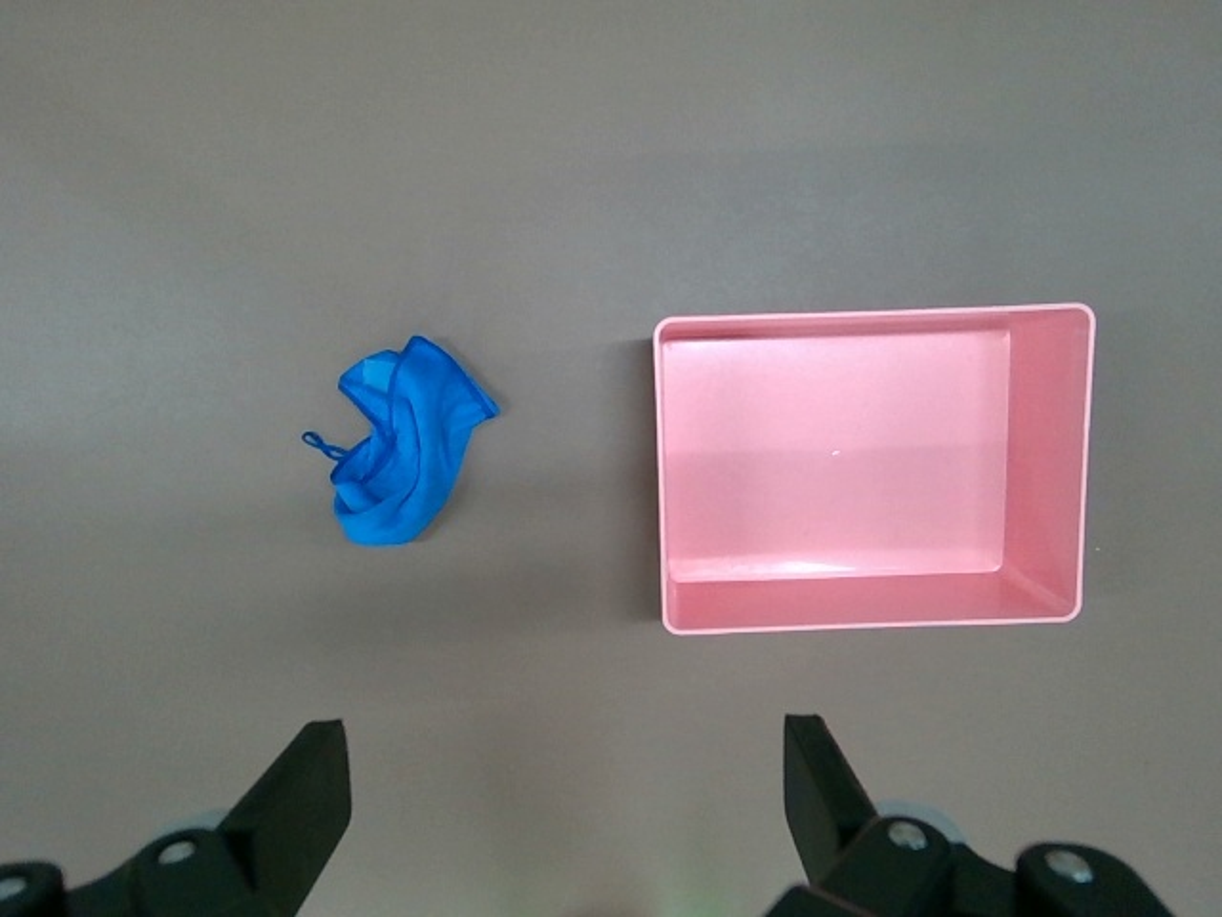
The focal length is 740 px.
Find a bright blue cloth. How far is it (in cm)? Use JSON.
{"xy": [422, 402], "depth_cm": 62.1}
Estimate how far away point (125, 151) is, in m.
0.622
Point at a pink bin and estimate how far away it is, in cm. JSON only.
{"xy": [871, 469], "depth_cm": 64.4}
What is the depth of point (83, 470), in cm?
66.4
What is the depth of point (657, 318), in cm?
63.1
